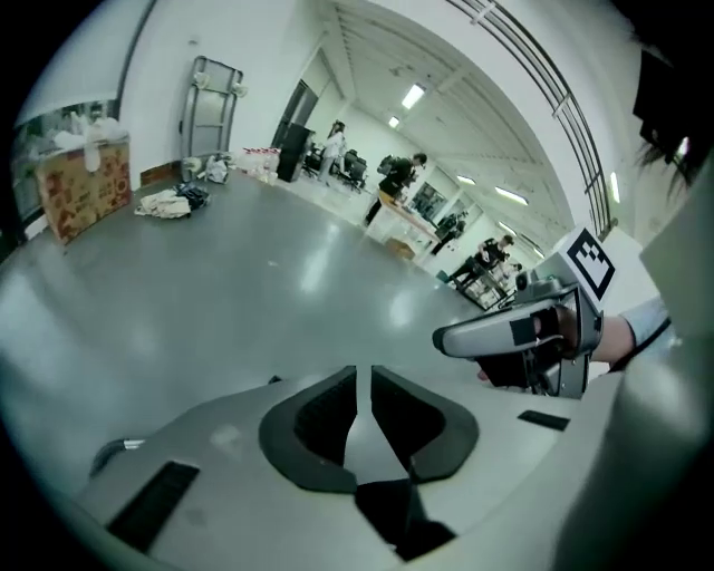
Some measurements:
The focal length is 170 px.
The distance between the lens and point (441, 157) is 4.9 m.
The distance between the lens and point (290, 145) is 2.3 m.
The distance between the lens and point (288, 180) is 2.7 m.
